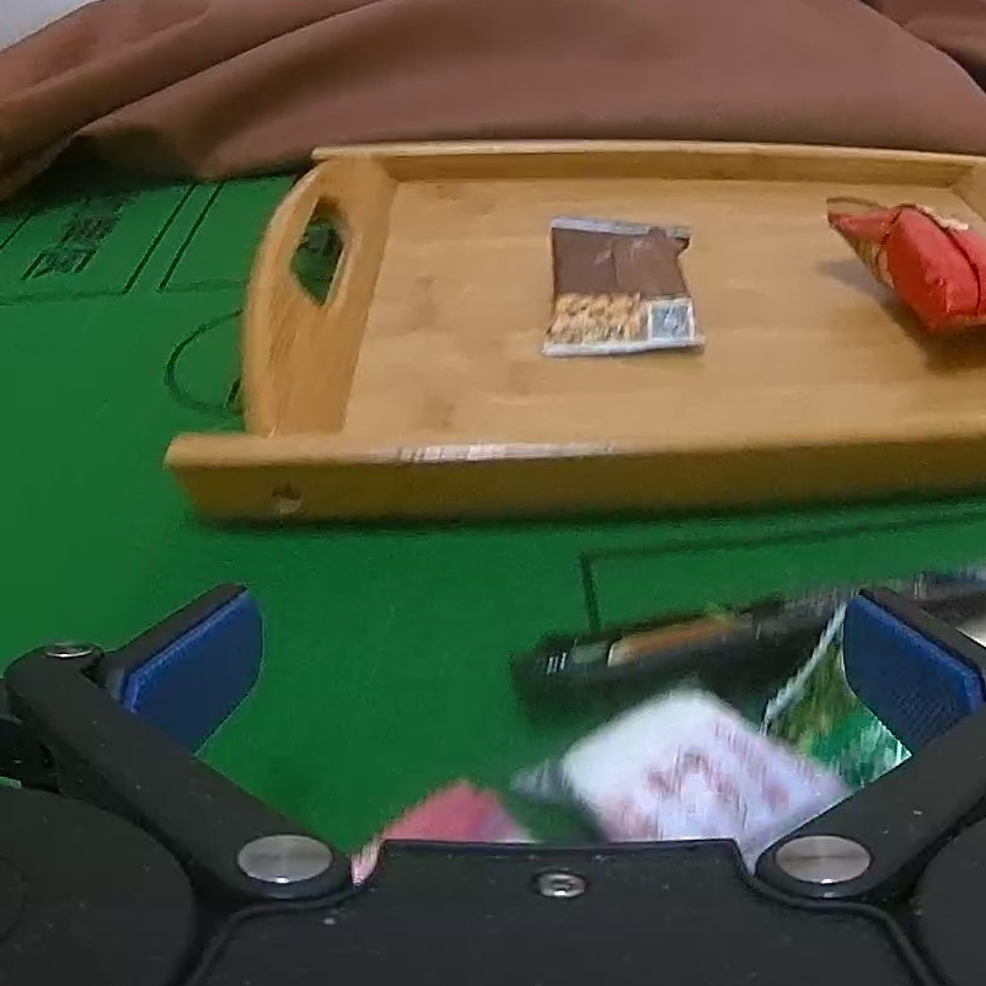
est. distance the dark bar at (762,630) to the bamboo tray at (443,457) - 0.091 meters
nearer the camera, the brown cloth or the brown snack packet at (621,285) - the brown snack packet
the brown snack packet at (621,285)_width - 0.048 meters
d(the brown snack packet at (621,285), the red snack packet at (941,273)) - 0.116 meters
dist the brown cloth at (516,52) to the white-red packet at (689,771) - 0.454 meters
